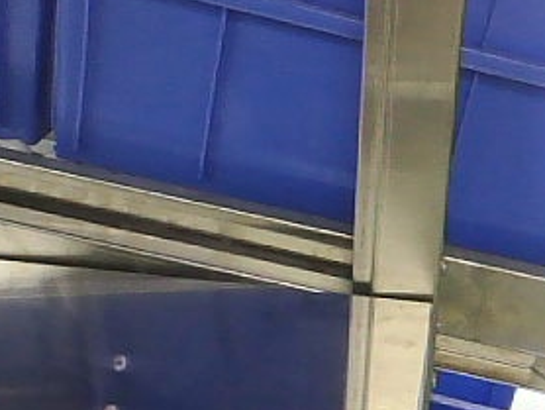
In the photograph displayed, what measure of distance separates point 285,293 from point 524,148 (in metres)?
0.220

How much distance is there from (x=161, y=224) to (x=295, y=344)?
182 millimetres

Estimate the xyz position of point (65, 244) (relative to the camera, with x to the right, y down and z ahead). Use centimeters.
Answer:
(-15.2, 3.0, 74.7)

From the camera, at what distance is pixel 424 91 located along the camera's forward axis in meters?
0.646

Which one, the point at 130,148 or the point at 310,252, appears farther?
the point at 130,148

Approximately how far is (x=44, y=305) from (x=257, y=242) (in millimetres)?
167

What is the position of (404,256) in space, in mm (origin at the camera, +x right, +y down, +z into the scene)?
(95, 37, 698)

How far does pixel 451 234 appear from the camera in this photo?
786mm

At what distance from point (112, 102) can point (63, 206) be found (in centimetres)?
9.1

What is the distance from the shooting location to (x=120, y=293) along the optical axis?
70.6cm

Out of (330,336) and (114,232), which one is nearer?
(330,336)

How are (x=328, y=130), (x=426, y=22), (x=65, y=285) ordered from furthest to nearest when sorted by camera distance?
1. (x=328, y=130)
2. (x=65, y=285)
3. (x=426, y=22)

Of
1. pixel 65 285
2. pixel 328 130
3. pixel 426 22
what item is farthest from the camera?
pixel 328 130

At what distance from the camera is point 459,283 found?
0.756m

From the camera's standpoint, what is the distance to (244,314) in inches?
26.83

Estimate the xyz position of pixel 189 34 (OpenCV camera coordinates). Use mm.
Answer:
(-62, -128, 761)

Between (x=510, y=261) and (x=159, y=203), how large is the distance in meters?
0.281

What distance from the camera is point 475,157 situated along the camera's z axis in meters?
0.760

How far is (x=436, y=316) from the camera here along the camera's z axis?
703 millimetres

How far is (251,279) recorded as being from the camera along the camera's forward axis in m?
0.744

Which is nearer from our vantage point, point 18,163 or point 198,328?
point 198,328

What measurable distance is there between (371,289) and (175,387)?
183 mm

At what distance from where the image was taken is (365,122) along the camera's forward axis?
2.192 ft
